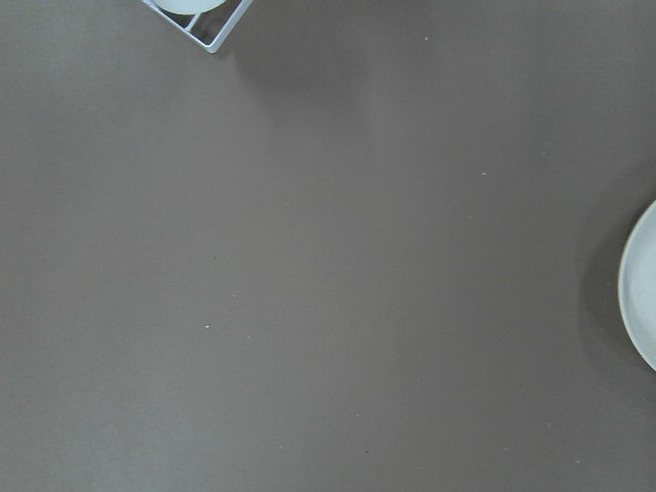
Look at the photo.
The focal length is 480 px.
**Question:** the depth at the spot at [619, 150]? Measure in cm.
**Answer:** About 41.7 cm.

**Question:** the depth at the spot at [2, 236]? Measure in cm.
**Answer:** About 43.3 cm.

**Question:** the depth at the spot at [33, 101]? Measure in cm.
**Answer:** About 42.7 cm.

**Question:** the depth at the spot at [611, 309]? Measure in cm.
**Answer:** About 42.3 cm.

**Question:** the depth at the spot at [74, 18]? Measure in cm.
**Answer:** About 42.3 cm.

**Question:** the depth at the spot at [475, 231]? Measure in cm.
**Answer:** About 42.2 cm.

